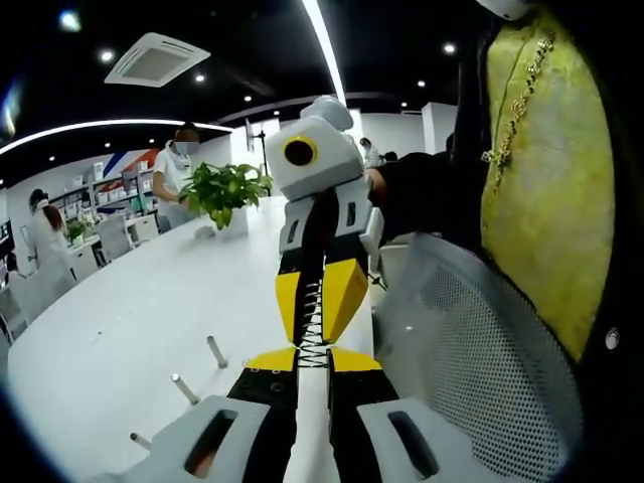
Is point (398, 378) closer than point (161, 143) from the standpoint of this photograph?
Yes

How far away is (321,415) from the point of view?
191mm

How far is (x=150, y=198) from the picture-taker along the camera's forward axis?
3.99 meters

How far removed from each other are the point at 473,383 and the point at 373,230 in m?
0.17

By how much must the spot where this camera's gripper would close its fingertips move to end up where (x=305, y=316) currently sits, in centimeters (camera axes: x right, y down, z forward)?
(-1.1, -1.9, 0.8)

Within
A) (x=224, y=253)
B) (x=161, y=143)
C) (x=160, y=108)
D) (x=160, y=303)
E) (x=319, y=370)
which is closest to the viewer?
(x=319, y=370)

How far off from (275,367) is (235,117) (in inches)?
224.52

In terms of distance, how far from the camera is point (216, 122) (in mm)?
4325

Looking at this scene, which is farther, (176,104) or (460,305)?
(176,104)

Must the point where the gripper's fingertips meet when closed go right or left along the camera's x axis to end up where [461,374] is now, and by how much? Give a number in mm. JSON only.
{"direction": "right", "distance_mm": 137}

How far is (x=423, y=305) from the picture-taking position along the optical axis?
246 mm

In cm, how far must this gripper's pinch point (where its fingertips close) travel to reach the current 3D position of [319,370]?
17.4

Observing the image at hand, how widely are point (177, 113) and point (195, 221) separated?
13.352ft

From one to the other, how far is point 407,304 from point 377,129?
538.7 cm

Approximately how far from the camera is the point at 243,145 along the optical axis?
196.24 inches

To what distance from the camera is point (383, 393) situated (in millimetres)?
61

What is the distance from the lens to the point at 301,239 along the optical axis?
16.0cm

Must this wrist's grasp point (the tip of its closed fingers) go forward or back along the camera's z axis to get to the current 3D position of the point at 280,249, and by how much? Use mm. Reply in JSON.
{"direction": "forward", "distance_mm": 53}

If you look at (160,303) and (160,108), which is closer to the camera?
(160,303)

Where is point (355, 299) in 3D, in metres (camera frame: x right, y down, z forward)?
(0.022, 0.029, 0.121)

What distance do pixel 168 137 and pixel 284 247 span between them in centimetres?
639.5

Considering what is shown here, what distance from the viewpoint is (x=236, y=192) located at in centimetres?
73.5

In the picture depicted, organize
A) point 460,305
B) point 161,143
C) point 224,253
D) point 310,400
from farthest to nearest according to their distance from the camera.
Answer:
point 161,143
point 224,253
point 310,400
point 460,305

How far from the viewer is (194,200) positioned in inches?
28.30

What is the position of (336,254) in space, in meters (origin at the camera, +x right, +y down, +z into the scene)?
(0.012, 0.002, 0.134)

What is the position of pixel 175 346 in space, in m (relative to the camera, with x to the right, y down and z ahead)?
(-0.250, 0.169, 0.286)

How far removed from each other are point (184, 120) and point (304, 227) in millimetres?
5607
